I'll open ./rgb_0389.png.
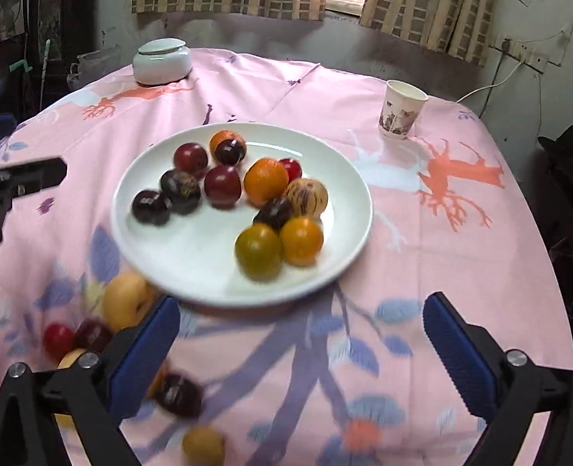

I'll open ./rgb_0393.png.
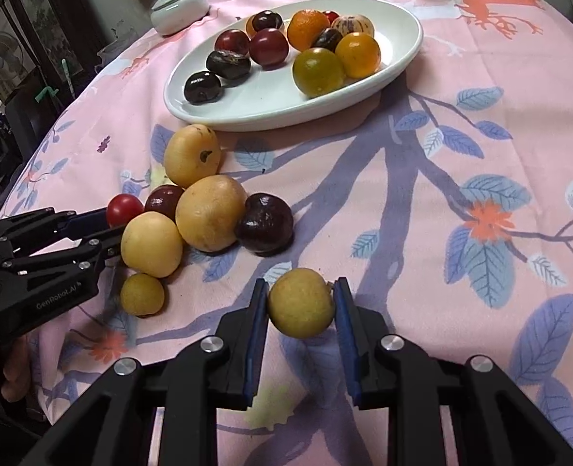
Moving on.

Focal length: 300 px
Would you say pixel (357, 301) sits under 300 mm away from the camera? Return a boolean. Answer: True
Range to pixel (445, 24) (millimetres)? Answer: Close to 234 mm.
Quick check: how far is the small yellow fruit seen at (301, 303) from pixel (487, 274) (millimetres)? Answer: I'd say 89 mm.
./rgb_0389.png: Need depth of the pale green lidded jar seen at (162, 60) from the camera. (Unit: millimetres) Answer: Roughly 497 mm from the viewpoint.
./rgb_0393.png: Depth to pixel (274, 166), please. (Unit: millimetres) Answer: I'd say 198 mm.
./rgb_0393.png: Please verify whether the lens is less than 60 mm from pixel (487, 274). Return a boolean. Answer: False
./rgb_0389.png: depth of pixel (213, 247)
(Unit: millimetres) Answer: Approximately 261 mm.
